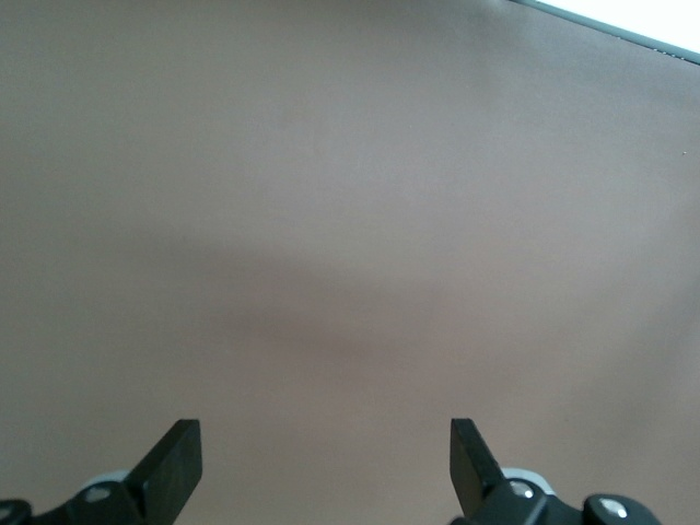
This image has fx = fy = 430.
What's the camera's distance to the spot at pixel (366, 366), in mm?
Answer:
Roughly 542 millimeters.
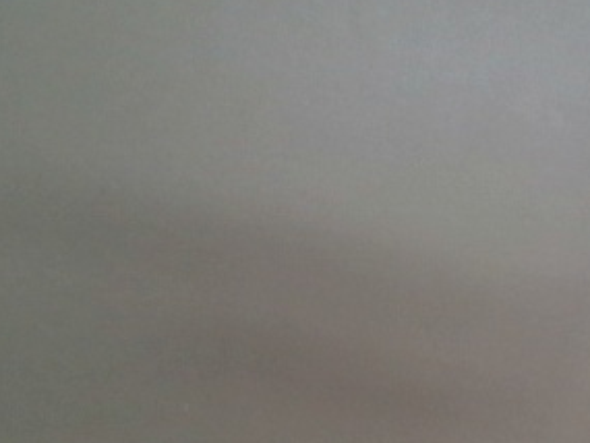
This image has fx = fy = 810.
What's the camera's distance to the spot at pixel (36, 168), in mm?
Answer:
Roughly 532 millimeters.
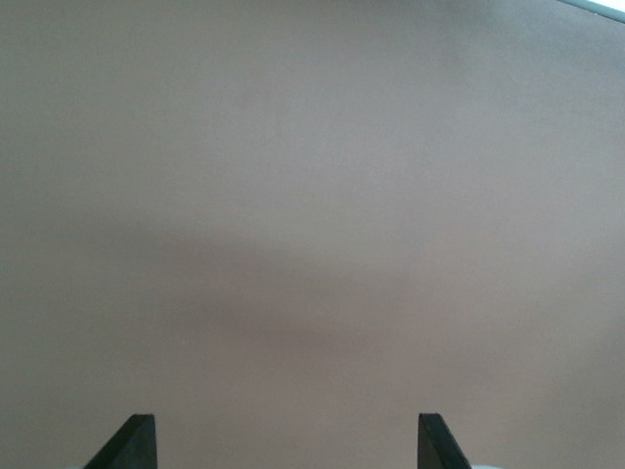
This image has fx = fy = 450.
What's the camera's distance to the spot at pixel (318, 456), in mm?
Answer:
Roughly 546 millimeters.
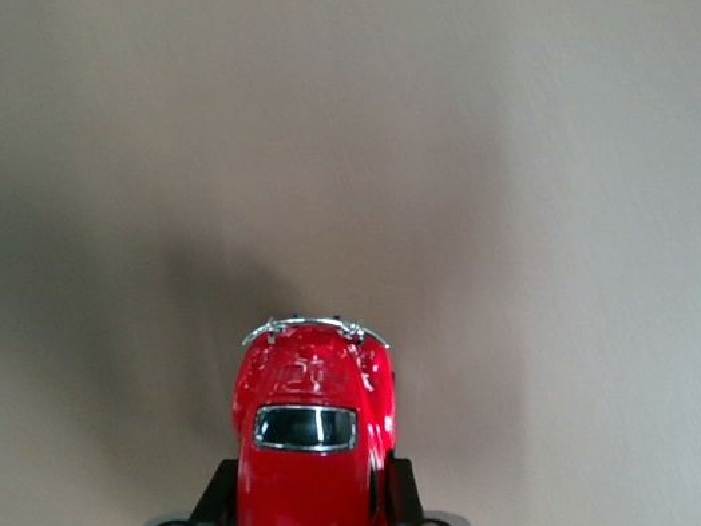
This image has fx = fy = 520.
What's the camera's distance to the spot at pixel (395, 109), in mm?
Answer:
Roughly 145 millimeters.
